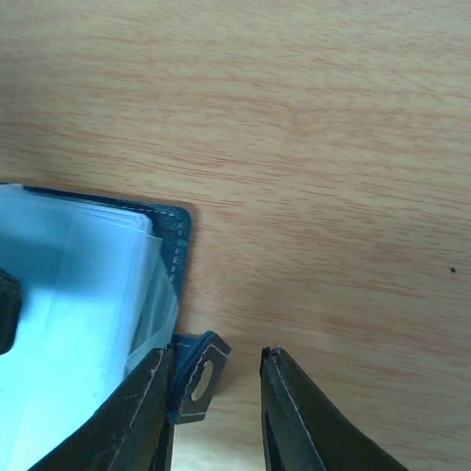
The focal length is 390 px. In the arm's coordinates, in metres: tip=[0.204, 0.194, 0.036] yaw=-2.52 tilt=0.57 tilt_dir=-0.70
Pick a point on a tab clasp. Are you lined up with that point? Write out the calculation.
Tab clasp: pixel (199, 377)
Spot straight below the gripper: (230, 349)
Gap right in the image ~ -0.007 m
Gap up in the image ~ -0.005 m
Image right, in the arm's axes = (cos(yaw), sin(yaw)) = (cos(-2.52), sin(-2.52)) = (-0.813, -0.582)
Image up, in the arm's axes = (-sin(yaw), cos(yaw)) = (0.582, -0.813)
Move = gap right * image right + gap up * image up = -0.007 * (-0.813, -0.582) + (-0.005) * (0.582, -0.813) = (0.003, 0.008) m
New position = tip + move = (0.204, 0.194) + (0.003, 0.008) = (0.207, 0.202) m
Length of the move = sqrt(0.003**2 + 0.008**2) = 0.009 m
Lined up (within 0.02 m)? 0.009 < 0.02, so yes
